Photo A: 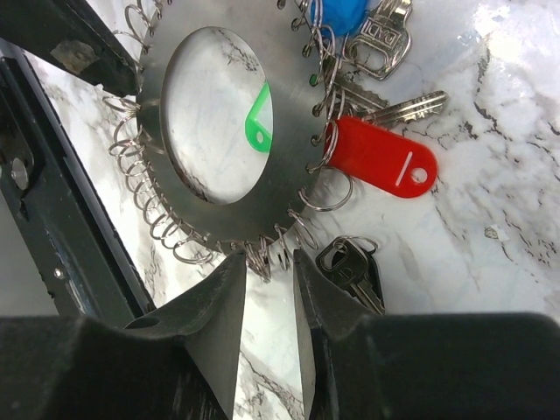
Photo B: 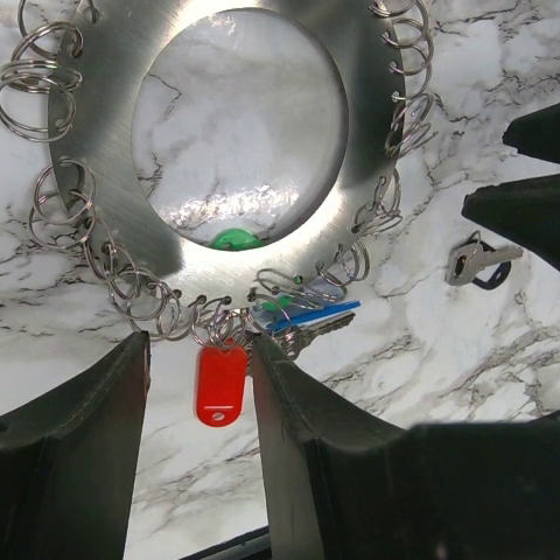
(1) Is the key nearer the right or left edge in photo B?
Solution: right
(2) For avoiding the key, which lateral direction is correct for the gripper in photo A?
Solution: left
